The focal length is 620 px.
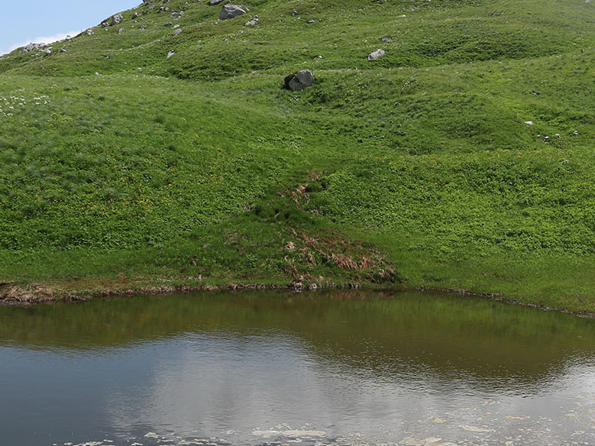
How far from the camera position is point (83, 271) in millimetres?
38137

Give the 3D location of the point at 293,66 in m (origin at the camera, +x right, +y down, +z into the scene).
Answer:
(-0.16, -19.48, 81.27)

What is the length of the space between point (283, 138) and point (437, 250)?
20665mm

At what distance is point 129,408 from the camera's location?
1958cm

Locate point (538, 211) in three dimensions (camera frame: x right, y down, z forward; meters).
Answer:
(18.66, -0.95, 46.37)

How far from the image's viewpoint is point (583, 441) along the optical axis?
17.3m

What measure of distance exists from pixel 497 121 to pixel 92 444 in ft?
171

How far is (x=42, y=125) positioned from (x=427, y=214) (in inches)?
1193

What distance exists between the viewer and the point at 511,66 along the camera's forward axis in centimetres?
7519

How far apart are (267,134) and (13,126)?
20041mm

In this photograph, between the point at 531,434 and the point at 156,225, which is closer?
the point at 531,434

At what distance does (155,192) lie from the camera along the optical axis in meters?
46.5

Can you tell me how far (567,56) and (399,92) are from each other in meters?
23.7

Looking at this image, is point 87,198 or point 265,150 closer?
point 87,198

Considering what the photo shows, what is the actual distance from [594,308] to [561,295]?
2507 millimetres

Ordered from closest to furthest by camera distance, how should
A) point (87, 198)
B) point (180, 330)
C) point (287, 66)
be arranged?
1. point (180, 330)
2. point (87, 198)
3. point (287, 66)

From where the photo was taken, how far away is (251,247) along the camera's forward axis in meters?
42.3

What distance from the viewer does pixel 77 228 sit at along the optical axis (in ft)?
137

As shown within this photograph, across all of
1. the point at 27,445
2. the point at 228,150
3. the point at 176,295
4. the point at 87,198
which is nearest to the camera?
the point at 27,445

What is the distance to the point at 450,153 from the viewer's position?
5608 cm

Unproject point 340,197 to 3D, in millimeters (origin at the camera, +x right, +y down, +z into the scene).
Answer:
(3476, -1947, 49177)

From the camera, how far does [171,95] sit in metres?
62.9

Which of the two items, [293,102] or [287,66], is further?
[287,66]
